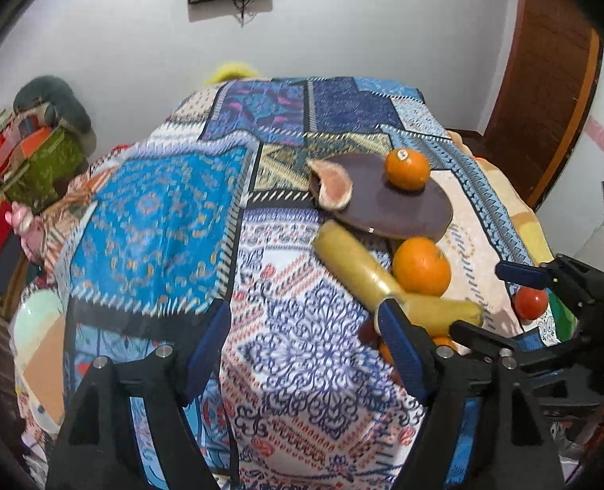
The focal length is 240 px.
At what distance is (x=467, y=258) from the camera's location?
25.2 cm

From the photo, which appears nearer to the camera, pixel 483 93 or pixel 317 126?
pixel 317 126

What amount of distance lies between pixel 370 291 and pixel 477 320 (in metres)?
0.107

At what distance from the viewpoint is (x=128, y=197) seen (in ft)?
0.822

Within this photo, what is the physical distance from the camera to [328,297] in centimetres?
22.2

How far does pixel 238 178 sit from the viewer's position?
0.302 meters

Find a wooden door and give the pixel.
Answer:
(543,90)

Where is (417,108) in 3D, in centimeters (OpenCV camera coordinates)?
(28.4, -33.4, 48.2)

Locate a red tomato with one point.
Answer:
[530,302]

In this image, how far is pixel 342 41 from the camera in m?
0.969

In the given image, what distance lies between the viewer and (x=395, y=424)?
0.139 metres

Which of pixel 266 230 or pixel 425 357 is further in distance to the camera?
pixel 266 230

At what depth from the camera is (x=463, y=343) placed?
4.89 inches

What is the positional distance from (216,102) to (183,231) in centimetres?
33.2

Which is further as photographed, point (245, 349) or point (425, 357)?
point (245, 349)

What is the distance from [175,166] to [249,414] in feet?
1.048

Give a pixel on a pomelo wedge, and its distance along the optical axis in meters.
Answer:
(331,183), 0.269 meters

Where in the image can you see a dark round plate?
[400, 209]

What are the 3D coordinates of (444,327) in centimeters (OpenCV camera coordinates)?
(11.3, 6.6, 16.2)

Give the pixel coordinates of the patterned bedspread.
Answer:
[159,229]

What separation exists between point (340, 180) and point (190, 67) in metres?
1.203

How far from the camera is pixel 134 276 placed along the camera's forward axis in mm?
213
